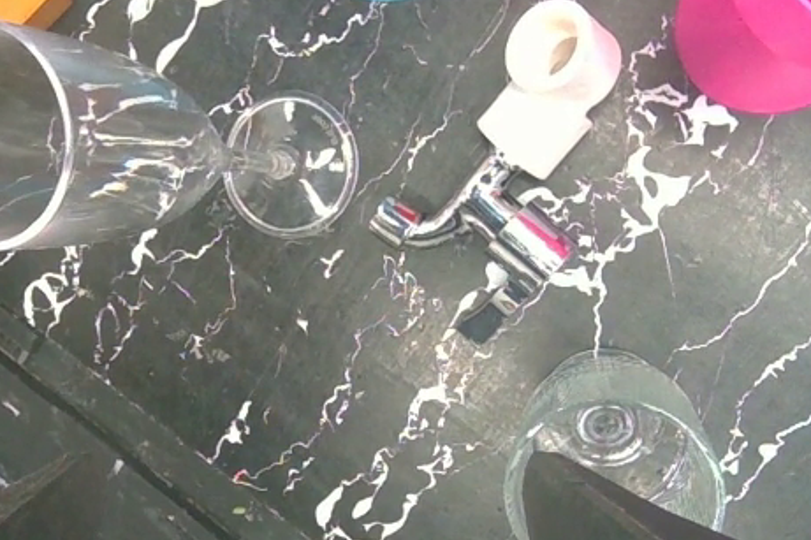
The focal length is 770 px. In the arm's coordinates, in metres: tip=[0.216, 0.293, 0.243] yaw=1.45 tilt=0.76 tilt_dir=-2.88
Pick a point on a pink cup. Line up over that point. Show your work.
Pink cup: pixel (810, 13)
Going straight down, the gripper lands at: (469, 330)
Offset right in the image ≈ 0.092 m
Offset up in the image ≈ 0.091 m
Image right, in the arm's axes = (cos(yaw), sin(yaw)) = (cos(1.45), sin(1.45)) = (0.121, 0.993)
Image up, in the arm's axes = (-sin(yaw), cos(yaw)) = (-0.993, 0.121)
Move = offset right × image right + offset up × image up = 0.092 × (0.121, 0.993) + 0.091 × (-0.993, 0.121) = (-0.079, 0.102) m
Goal = tip + move = (0.216, 0.293) + (-0.079, 0.102) = (0.137, 0.395) m
Distance to move = √((-0.079)² + 0.102²) = 0.129 m
Lined up before moving (within 0.02 m)? 0.129 ≥ 0.02, so no
